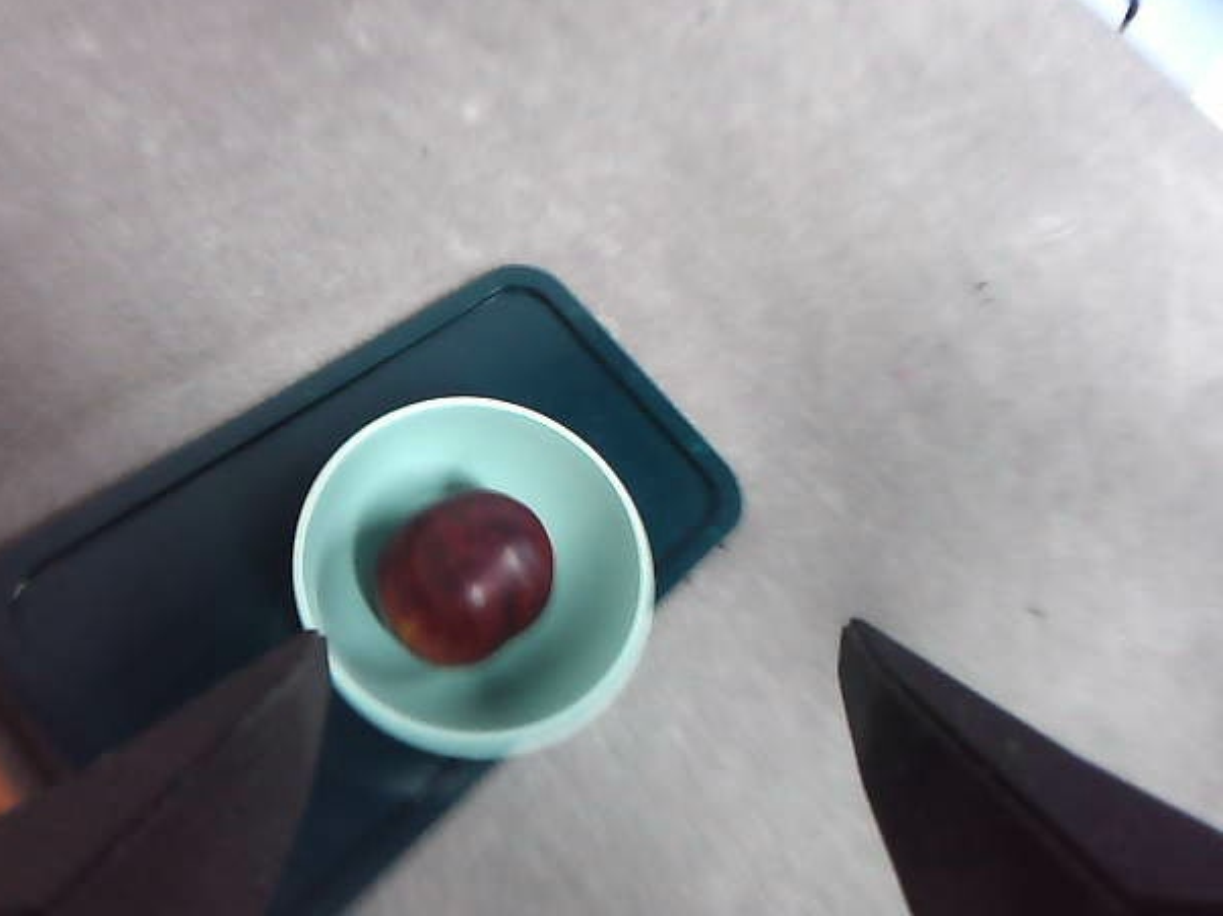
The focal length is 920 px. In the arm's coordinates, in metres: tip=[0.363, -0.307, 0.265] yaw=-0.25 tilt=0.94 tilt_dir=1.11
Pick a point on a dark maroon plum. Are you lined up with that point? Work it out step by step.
Dark maroon plum: pixel (466, 571)
Where the gripper would land if lowered vertically: (406, 869)
Offset right in the picture ≈ 0.004 m
Offset up in the picture ≈ 0.084 m
Picture right, in the arm's axes = (cos(yaw), sin(yaw)) = (cos(-0.25), sin(-0.25)) = (0.969, -0.247)
Picture up, in the arm's axes = (-sin(yaw), cos(yaw)) = (0.247, 0.969)
Move = offset right × picture right + offset up × picture up = 0.004 × (0.969, -0.247) + 0.084 × (0.247, 0.969) = (0.025, 0.080) m
Goal = tip + move = (0.363, -0.307) + (0.025, 0.080) = (0.388, -0.227) m
Distance to move = √(0.025² + 0.080²) = 0.084 m
Lined up (within 0.02 m)? 0.084 ≥ 0.02, so no
